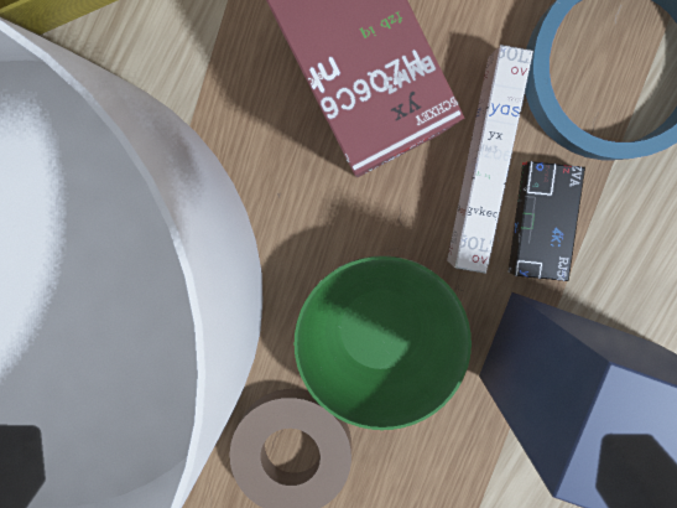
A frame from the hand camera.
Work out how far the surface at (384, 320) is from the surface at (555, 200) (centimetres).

Approximately 10.7cm.

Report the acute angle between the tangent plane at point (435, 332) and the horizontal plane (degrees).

Approximately 43°.

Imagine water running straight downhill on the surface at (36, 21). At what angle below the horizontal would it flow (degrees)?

Approximately 90°.

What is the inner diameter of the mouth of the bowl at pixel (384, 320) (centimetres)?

Approximately 8.3cm.

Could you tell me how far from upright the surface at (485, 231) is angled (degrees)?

Approximately 89°.

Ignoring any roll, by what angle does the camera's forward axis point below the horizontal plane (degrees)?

Approximately 85°.

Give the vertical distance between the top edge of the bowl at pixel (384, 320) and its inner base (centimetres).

Approximately 3.9cm.

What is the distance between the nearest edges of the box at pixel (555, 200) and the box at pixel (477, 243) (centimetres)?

Approximately 1.3cm.

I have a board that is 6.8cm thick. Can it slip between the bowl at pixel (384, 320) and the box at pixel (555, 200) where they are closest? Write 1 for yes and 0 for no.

0

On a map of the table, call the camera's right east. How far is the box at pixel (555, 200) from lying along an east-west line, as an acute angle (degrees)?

Approximately 84°.

